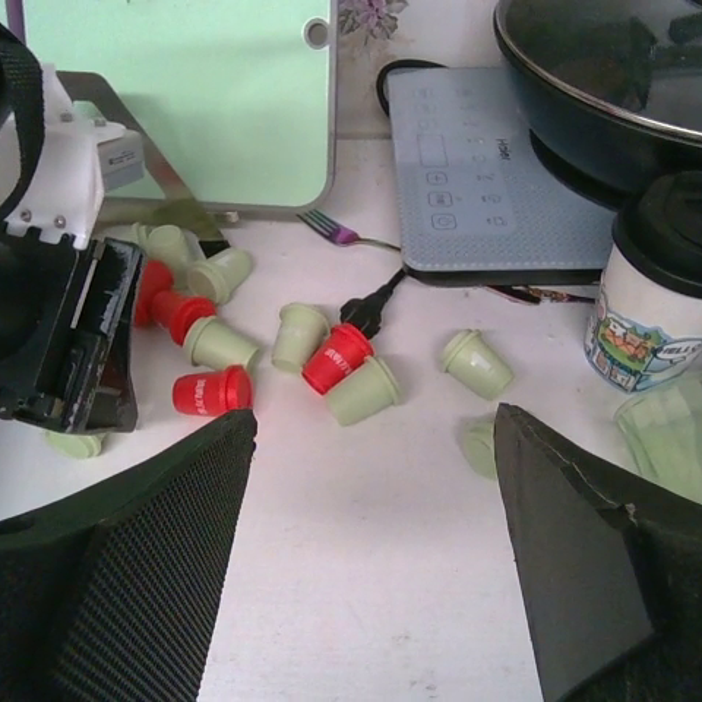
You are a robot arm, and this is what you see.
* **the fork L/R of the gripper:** left
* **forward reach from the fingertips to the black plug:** 192 mm
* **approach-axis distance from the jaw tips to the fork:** 304 mm
